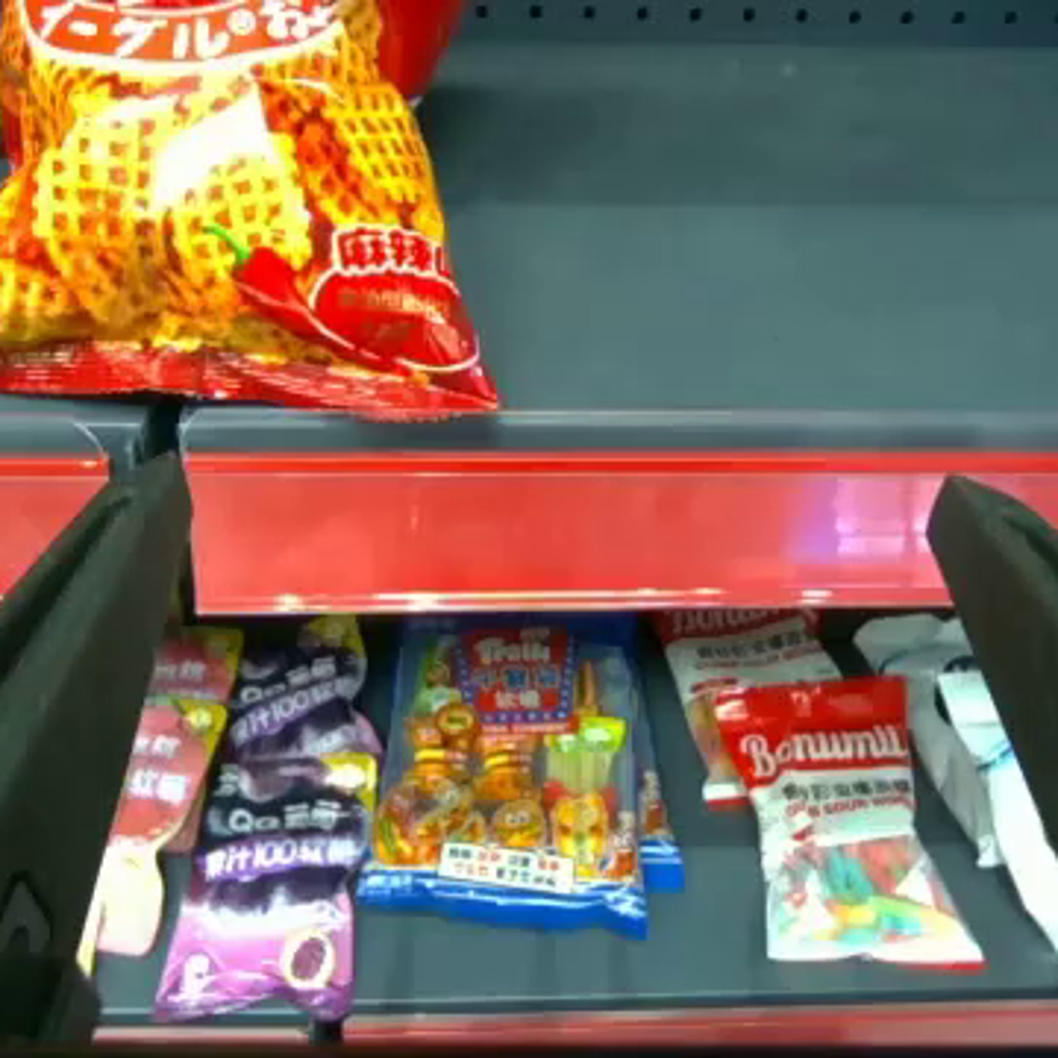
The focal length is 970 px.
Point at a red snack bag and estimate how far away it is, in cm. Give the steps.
Location: (859, 906)
Endpoints: (815, 685), (874, 955)
Apparent span = √((874 − 815)² + (955 − 685)²) = 276 px
Real span ≈ 16.1 cm
Depth = focal length × real span ÷ apparent span = 970 × 16.1 ÷ 276 = 56.6 cm
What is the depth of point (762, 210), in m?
0.329
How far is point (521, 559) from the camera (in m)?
0.241
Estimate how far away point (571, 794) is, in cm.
57.3
